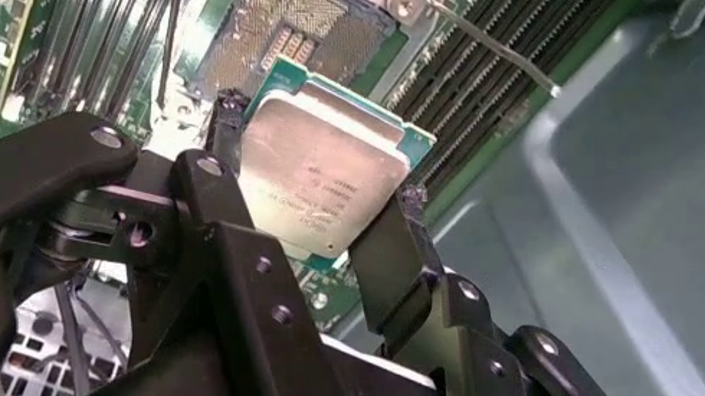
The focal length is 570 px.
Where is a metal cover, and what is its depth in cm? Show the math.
Position in the image: (318, 173)
Edge pixels: (249, 123), (373, 218)
Apparent size = √((373 − 249)² + (218 − 123)²) = 156 px
True size ≈ 4.3 cm
Depth = focal length × true size / apparent size = 570 × 4.3 / 156 = 15.7 cm
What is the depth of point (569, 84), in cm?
20.2
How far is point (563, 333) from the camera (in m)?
0.161
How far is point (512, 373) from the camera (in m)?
0.097
